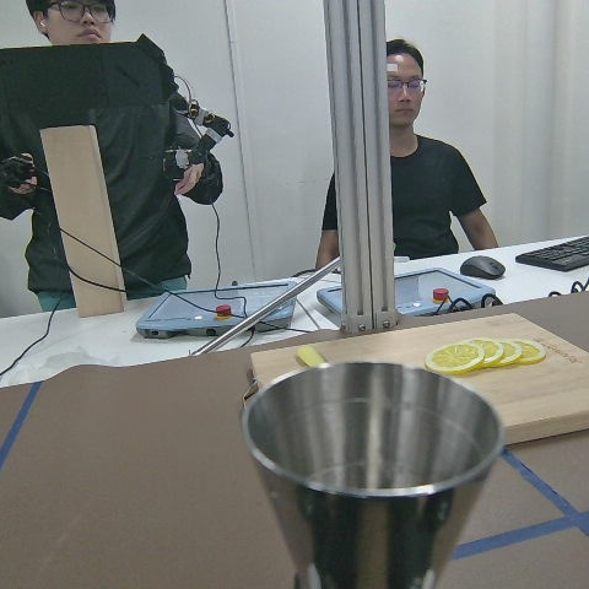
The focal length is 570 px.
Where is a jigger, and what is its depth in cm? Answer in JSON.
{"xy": [373, 454], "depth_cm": 15.8}
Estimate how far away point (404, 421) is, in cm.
15.5
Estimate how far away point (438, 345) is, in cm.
62.2
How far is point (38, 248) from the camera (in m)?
1.520
